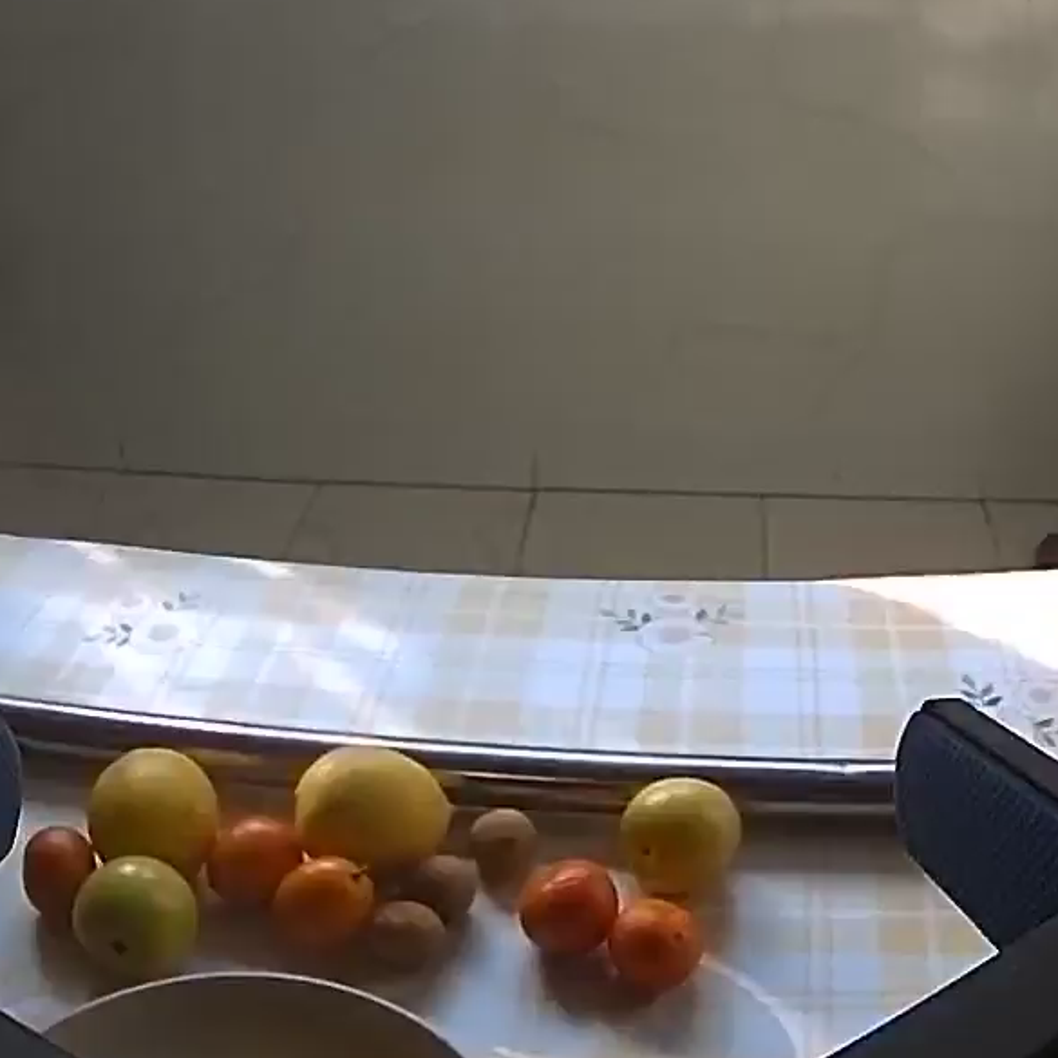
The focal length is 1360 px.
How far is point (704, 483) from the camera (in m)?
1.75
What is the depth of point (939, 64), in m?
1.49
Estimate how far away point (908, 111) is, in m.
1.51
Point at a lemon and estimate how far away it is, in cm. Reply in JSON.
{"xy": [684, 827], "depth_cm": 50.3}
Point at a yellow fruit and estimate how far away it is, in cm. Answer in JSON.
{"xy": [373, 811], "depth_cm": 51.4}
